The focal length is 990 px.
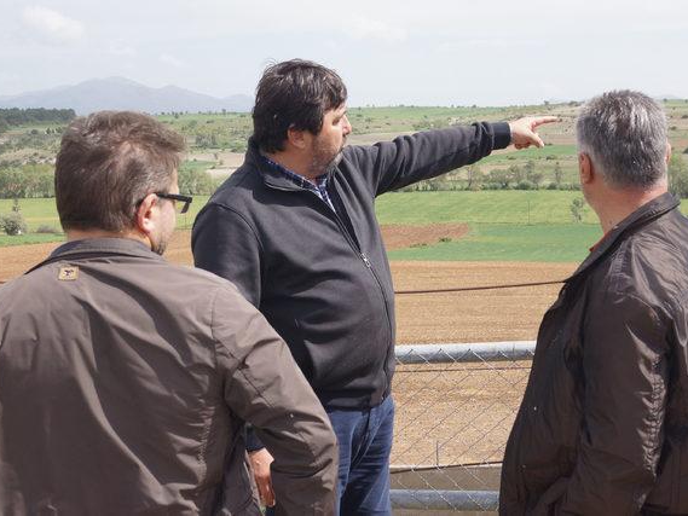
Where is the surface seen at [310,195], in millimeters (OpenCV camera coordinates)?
(-108, -201, 3153)

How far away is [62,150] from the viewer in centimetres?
207

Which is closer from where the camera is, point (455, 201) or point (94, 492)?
point (94, 492)

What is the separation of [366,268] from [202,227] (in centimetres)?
54

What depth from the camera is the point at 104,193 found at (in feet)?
6.68

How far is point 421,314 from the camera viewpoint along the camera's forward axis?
20.6 m

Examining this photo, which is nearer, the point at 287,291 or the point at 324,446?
the point at 324,446

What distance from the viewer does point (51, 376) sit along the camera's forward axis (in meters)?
1.95

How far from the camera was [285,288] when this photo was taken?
305cm

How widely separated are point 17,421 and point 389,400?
1.63 metres

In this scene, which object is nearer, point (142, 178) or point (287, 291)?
point (142, 178)

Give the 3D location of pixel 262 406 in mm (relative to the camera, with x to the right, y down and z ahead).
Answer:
(-168, 308, 2042)

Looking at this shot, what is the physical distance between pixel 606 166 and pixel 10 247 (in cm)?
3856

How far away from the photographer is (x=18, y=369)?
195 centimetres

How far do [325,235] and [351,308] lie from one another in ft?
0.81

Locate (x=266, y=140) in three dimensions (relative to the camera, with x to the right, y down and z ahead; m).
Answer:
(-0.25, -0.38, 3.16)

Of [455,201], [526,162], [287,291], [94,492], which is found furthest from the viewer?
[526,162]

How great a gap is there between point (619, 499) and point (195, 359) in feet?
3.31

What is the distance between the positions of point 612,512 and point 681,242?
652 mm

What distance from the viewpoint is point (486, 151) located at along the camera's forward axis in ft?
12.6

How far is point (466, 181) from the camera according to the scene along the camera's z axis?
6394 cm

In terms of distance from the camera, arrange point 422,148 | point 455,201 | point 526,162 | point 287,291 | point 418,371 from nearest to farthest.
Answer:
point 287,291 < point 422,148 < point 418,371 < point 455,201 < point 526,162

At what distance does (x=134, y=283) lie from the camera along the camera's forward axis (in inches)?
78.2
